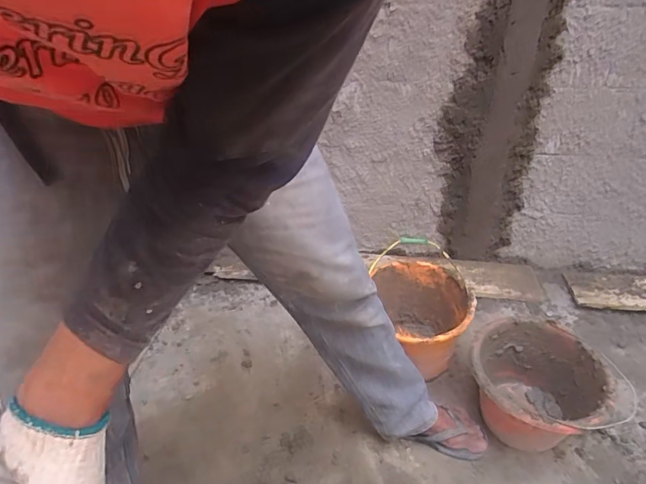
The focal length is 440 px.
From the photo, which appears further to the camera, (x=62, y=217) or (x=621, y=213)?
(x=621, y=213)

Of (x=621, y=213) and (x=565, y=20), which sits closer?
(x=565, y=20)

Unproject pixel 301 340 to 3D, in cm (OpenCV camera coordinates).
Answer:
(-5.8, 27.8, 125.2)

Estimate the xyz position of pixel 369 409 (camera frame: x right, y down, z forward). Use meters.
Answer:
(0.099, 0.348, 0.913)

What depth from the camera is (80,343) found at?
0.358 meters

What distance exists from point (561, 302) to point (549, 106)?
58.5 centimetres

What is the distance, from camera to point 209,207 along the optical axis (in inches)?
14.44

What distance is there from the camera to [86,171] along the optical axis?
1.817 ft

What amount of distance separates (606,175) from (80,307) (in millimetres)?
1331

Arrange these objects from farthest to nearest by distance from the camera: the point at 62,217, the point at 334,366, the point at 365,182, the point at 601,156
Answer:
the point at 365,182 > the point at 601,156 > the point at 334,366 > the point at 62,217

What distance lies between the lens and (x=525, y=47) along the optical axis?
3.480ft

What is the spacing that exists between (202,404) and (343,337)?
465mm

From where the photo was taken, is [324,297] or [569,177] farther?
[569,177]

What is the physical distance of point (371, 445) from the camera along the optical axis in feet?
3.246

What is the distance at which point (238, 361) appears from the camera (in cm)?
120.6

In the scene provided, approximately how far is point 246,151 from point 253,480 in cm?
82.5

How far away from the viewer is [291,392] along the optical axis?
1118 millimetres

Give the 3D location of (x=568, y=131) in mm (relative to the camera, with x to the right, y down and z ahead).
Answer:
(676, -304, 1174)

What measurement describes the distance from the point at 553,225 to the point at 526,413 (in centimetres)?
74.4

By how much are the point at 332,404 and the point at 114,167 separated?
779 millimetres

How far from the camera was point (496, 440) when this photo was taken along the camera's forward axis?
97.6 cm

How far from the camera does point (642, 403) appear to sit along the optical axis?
40.33 inches

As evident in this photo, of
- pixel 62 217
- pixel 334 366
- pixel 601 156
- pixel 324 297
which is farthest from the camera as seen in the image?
pixel 601 156
